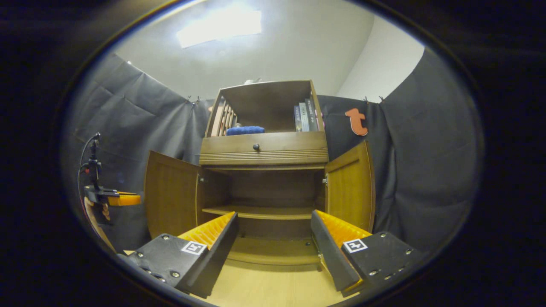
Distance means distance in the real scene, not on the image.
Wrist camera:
Length of the straight line joining the point at (239, 70) and the point at (338, 113)?
Answer:
209cm
Depth-wise, which is further back, the point at (271, 109) or the point at (174, 163)?
Answer:
the point at (271, 109)
The point at (282, 169) vs the point at (276, 177): is the first one nearer the camera? (Y/N)
Answer:
Y
What depth does the camera see the point at (338, 113) at?
Answer:
104cm
distance from camera to the point at (207, 138)?
Answer:
59cm
Quick one: depth of the point at (239, 70)?
Answer:
203cm
